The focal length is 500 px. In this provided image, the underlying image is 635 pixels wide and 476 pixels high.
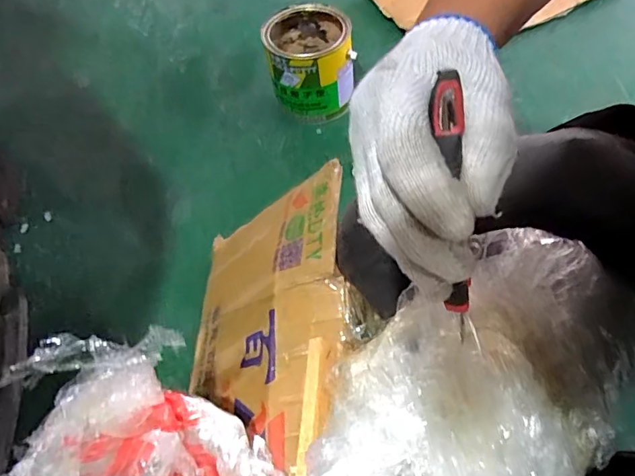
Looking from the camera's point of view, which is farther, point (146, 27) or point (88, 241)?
point (146, 27)

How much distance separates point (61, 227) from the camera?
884 millimetres

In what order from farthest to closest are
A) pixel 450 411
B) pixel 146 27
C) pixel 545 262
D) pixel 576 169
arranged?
pixel 146 27 → pixel 576 169 → pixel 545 262 → pixel 450 411

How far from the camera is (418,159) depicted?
219 mm

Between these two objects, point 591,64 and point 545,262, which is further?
point 591,64

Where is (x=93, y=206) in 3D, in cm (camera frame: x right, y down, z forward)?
(-40.8, -5.8, 94.1)

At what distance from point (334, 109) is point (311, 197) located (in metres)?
0.40

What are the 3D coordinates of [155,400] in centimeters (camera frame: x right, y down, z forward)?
(-14.8, 14.8, 47.2)

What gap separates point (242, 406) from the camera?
21.47 inches

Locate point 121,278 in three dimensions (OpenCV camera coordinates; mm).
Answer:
(-320, 65, 844)

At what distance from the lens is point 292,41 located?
0.96 metres

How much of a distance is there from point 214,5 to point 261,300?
38.93 inches

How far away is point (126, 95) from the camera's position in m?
1.09

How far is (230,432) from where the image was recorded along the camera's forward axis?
48.4 cm

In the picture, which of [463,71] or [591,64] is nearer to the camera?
[463,71]

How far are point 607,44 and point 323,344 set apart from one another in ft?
3.07

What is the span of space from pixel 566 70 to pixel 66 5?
3.936 feet

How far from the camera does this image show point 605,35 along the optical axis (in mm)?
985

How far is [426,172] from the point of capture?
220 mm

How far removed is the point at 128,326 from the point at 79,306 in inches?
3.07

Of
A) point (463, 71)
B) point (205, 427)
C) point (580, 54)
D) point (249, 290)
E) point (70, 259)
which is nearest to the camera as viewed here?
point (463, 71)

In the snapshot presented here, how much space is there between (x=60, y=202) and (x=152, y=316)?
0.29m

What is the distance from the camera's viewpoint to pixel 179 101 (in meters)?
1.07
